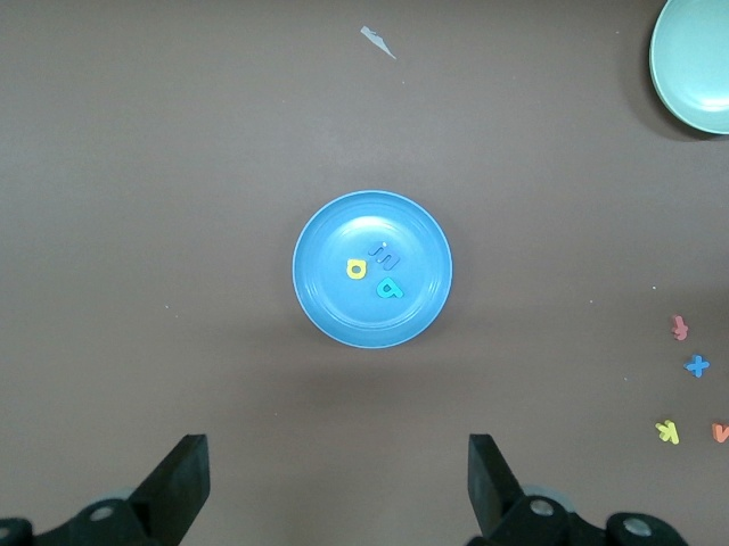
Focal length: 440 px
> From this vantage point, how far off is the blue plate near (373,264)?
Maybe 560 millimeters.
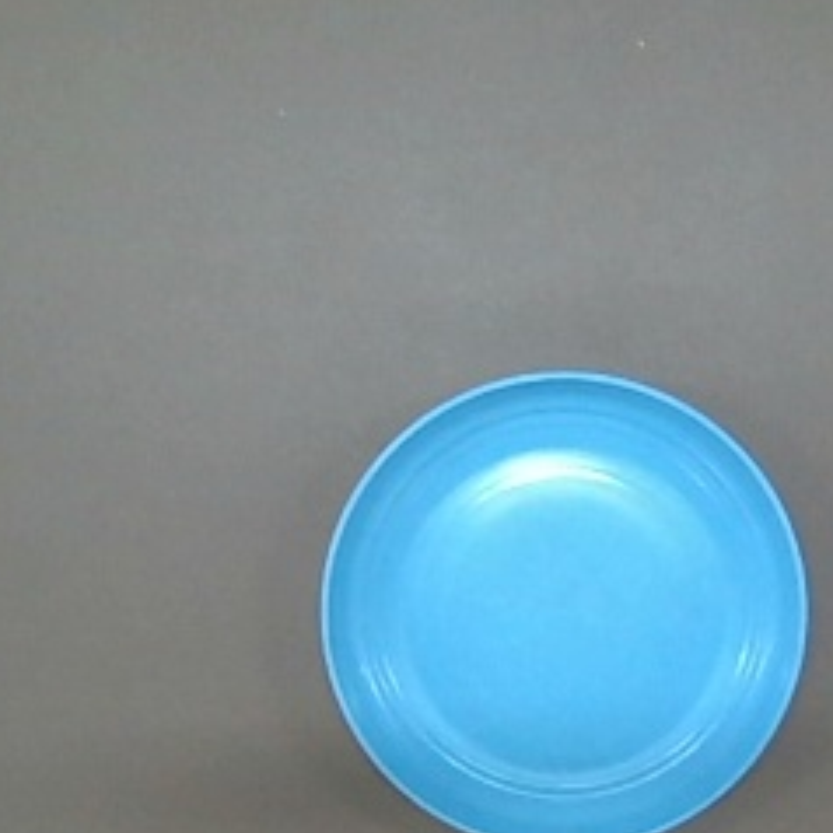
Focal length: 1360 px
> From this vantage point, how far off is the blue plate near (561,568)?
Maybe 564 millimeters.
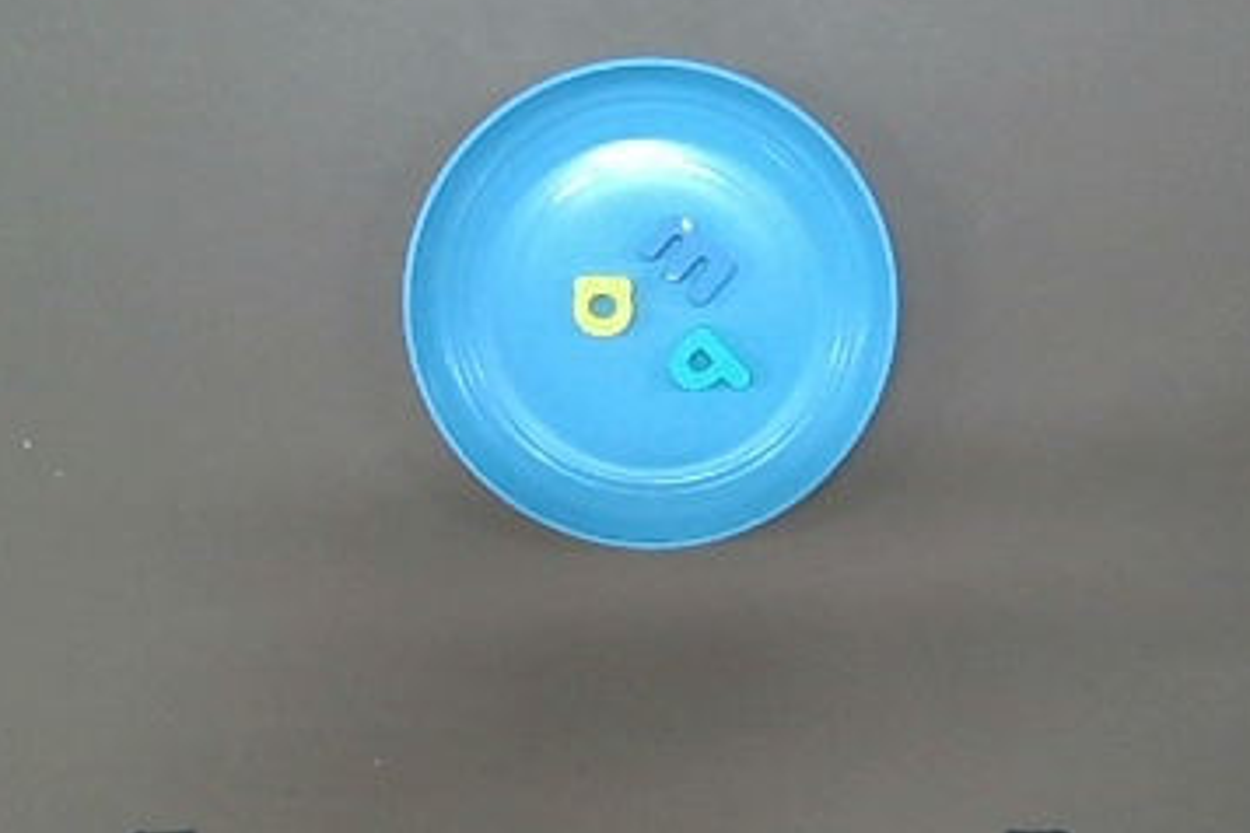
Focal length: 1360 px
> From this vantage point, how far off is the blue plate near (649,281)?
Maybe 556 millimeters.
